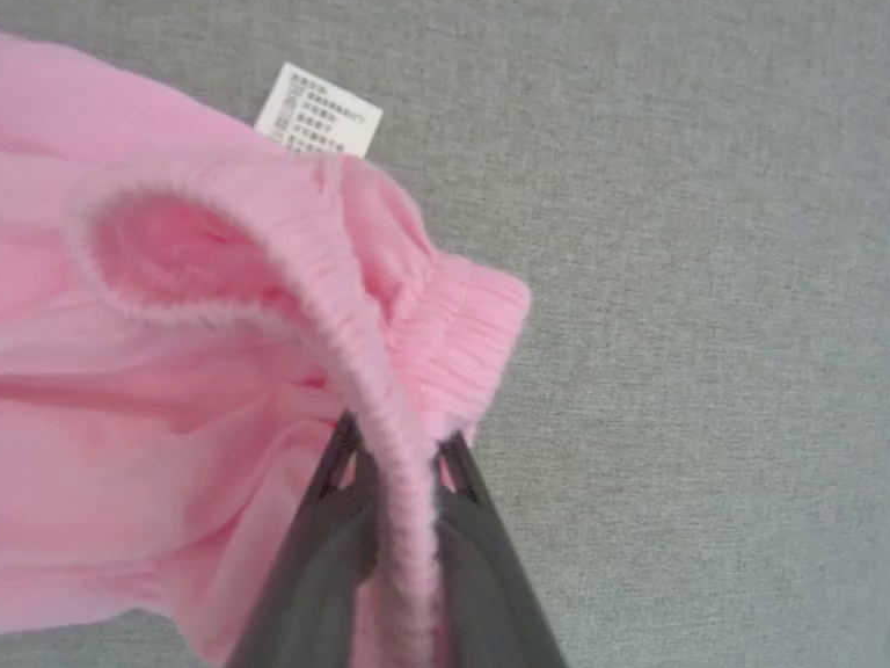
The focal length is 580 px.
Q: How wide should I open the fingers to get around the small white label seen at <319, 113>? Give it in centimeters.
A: 1.8 cm.
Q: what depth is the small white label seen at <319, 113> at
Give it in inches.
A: 5.5 in.
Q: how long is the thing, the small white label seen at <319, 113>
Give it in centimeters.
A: 2.7 cm.
